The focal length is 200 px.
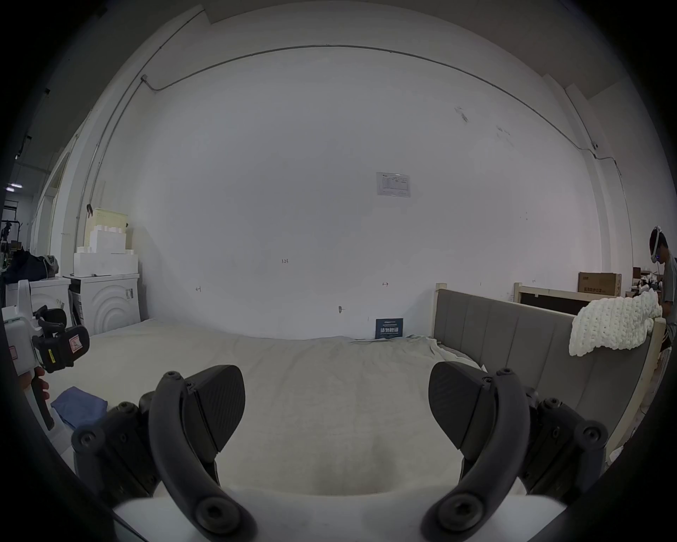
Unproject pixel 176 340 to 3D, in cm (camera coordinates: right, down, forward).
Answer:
(-90.5, 38.5, 83.3)

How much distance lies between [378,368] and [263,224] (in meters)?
1.031

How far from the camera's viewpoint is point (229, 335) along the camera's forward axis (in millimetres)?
1088

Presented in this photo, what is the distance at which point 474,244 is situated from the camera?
1220 mm

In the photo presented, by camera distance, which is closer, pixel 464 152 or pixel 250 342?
pixel 250 342

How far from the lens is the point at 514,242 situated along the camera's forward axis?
123.2cm

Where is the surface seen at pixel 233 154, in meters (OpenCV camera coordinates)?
(-0.755, -0.839, 1.157)

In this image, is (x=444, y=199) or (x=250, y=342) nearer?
(x=250, y=342)

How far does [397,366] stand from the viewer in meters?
0.772

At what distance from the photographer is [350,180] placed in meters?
1.189

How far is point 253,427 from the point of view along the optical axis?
39.6 centimetres

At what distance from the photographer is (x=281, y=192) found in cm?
117.7

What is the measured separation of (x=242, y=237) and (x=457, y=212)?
1.457 m

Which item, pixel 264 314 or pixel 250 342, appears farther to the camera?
pixel 264 314

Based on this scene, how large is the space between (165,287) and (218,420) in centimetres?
170.3

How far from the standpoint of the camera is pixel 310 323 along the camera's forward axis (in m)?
1.197

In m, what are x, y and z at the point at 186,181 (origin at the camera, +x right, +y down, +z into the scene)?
(-1.173, -0.688, 1.148)

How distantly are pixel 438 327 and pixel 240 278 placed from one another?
4.073 ft

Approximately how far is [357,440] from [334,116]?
5.675 ft

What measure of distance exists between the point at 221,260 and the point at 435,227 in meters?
1.431

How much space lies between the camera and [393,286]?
1.210 m
